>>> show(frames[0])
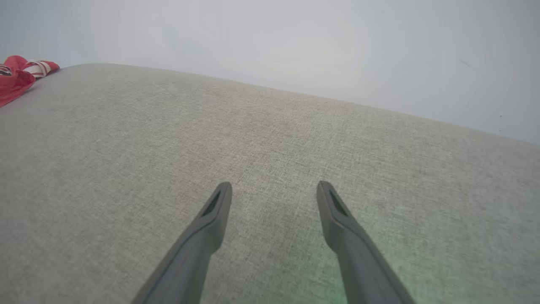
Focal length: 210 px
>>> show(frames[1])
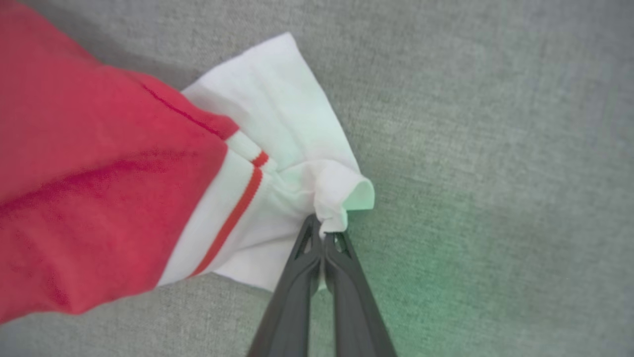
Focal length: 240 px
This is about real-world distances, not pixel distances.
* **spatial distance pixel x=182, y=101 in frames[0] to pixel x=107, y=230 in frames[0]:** 16cm
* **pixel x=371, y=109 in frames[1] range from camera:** 9cm
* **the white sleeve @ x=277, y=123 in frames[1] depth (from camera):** 10cm
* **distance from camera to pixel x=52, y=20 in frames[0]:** 64cm
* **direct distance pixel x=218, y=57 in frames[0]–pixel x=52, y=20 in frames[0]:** 68cm
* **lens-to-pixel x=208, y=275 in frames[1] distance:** 11cm
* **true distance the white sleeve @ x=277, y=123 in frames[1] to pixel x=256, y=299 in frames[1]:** 8cm
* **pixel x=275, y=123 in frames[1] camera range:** 10cm
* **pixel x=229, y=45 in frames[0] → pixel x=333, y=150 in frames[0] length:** 40cm
